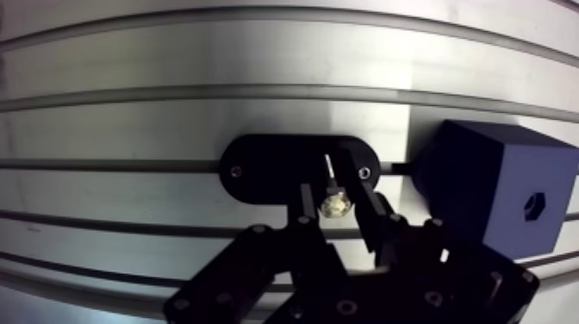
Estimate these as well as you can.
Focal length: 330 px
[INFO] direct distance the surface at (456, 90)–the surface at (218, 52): 162 mm
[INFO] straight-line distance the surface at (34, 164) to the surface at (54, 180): 28 mm
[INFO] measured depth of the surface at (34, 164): 222 mm
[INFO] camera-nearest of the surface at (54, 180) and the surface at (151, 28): The surface at (151, 28)
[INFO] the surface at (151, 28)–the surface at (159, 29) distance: 6 mm
